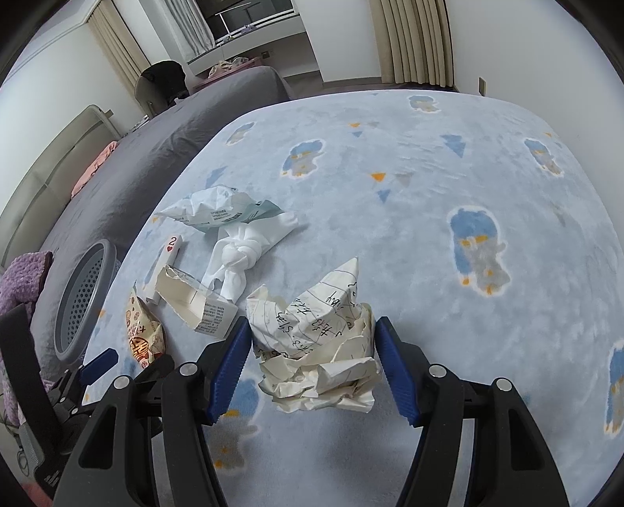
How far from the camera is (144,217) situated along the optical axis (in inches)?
22.01

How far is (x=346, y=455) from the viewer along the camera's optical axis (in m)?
0.110

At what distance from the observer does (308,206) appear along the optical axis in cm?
24.1

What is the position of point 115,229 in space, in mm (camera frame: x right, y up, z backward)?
(-521, 73, -483)

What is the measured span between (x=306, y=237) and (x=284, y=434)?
16.2 cm

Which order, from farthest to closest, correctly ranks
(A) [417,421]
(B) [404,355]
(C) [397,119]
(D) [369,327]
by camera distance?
(C) [397,119] → (D) [369,327] → (B) [404,355] → (A) [417,421]

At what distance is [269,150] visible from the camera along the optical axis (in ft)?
1.110

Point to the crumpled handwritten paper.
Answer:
[317, 345]

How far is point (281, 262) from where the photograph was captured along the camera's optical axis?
0.688 feet

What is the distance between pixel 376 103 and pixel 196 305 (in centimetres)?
40.4

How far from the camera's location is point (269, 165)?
0.310 meters

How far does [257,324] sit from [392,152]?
247 millimetres

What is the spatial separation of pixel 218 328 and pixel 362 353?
4.70 inches

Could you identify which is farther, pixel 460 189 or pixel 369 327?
pixel 460 189

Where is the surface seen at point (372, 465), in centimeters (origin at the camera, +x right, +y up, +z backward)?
(3.7, -12.8, -10.2)

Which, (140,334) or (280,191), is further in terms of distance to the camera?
(280,191)

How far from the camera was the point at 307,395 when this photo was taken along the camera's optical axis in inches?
3.48

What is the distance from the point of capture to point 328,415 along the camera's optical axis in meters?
0.129
